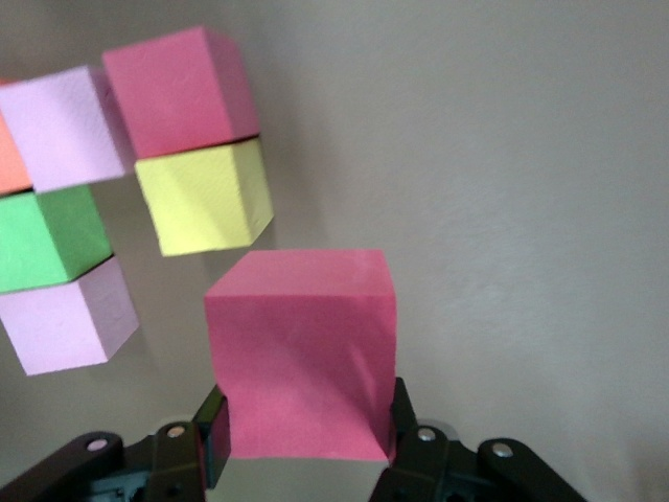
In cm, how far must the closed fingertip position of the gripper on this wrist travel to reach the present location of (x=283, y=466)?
26.6

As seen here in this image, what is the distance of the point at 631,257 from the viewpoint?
0.295 m

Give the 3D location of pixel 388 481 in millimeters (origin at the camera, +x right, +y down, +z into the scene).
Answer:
(11, 49, 88)

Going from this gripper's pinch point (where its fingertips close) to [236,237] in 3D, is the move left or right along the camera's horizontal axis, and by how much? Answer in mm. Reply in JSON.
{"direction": "left", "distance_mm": 52}

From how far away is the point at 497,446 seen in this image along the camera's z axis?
0.108 metres

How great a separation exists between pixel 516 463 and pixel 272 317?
0.254 feet

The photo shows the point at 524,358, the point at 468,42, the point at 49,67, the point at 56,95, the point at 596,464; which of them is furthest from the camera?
the point at 596,464

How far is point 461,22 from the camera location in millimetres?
253

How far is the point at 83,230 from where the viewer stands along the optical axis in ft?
0.953

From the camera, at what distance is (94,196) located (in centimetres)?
30.8

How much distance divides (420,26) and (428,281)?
176mm

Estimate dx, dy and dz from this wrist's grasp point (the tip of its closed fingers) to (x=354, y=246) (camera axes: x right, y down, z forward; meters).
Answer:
(0.023, -0.069, 0.144)

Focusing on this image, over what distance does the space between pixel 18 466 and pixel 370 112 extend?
1.590 feet

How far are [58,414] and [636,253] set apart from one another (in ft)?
1.697

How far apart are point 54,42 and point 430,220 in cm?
28.8

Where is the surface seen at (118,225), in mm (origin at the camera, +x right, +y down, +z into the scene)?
(-172, -24, 316)

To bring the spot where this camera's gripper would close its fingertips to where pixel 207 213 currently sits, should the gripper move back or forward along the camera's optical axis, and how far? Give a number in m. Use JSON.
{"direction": "forward", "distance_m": 0.080}

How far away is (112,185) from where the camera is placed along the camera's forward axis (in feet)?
1.001

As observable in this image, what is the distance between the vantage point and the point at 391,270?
0.312 m

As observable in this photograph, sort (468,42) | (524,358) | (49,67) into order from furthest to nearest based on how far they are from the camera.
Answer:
(524,358)
(49,67)
(468,42)

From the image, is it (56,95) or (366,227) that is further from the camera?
(366,227)

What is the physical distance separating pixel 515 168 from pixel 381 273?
183 millimetres

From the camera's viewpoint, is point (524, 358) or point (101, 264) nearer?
point (101, 264)

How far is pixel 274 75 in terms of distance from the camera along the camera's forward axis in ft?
0.892

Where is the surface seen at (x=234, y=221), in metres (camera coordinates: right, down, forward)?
(-0.062, -0.021, 0.245)

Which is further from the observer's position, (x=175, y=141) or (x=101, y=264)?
(x=101, y=264)

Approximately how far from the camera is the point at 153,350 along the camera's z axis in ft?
1.154
